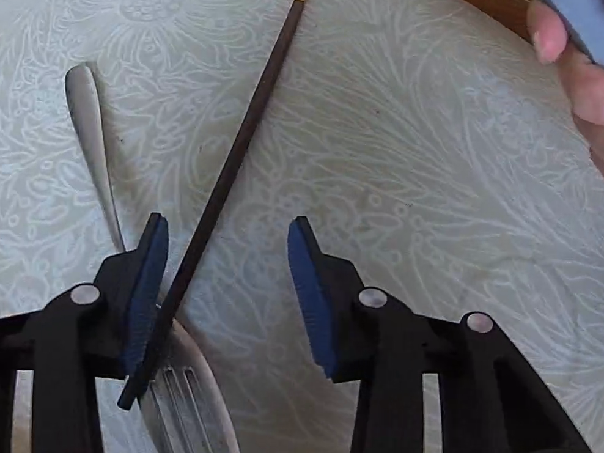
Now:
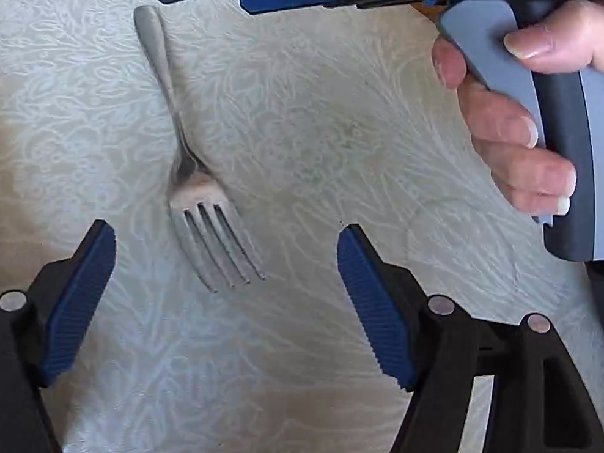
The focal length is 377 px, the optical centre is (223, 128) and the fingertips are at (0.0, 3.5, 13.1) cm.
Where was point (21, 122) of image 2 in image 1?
out of view
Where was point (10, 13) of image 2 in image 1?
out of view
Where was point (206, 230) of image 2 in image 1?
[178, 411]
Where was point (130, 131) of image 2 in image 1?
[78, 272]
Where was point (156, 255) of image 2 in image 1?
[134, 436]
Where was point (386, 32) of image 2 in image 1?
[389, 19]
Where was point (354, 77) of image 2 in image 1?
[360, 106]
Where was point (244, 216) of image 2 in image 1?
[230, 374]
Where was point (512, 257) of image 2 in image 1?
[575, 309]
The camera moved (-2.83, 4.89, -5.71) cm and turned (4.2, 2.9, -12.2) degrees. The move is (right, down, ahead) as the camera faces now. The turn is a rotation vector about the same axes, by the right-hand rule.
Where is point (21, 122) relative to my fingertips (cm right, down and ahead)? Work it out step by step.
In image 1: out of view, so can't triangulate
Estimated depth ≈ 17.2 cm
Right of the camera ≈ -10.3 cm
Down from the camera ≈ -0.3 cm
Offset = (right, down, depth) − fingertips = (-10.3, -0.3, 17.2) − (0.0, 3.5, 13.1) = (-10.3, -3.8, 4.1) cm
Between the fingers? no
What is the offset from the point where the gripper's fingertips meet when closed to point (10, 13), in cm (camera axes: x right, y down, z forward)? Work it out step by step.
In image 1: out of view, so can't triangulate
Estimated depth ≈ 23.5 cm
Right of the camera ≈ -15.7 cm
Down from the camera ≈ -8.4 cm
Offset = (right, down, depth) − fingertips = (-15.7, -8.4, 23.5) − (0.0, 3.5, 13.1) = (-15.7, -11.9, 10.4) cm
Between the fingers? no
